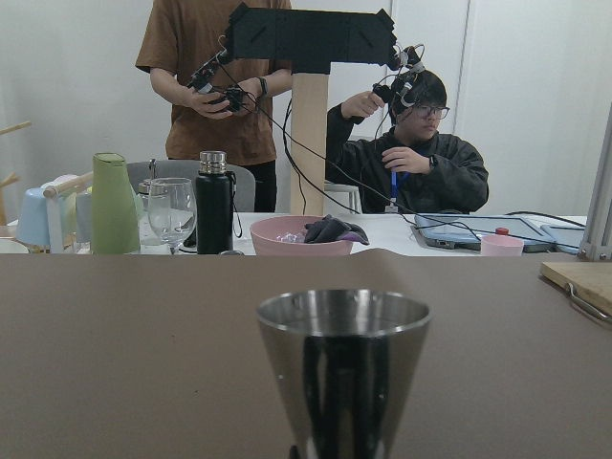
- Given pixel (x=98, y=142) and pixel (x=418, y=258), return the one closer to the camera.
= pixel (x=418, y=258)
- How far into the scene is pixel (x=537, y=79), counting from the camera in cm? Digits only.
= 259
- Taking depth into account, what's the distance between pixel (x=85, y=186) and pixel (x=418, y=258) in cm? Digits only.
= 62
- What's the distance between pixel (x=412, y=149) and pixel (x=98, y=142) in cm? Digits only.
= 174
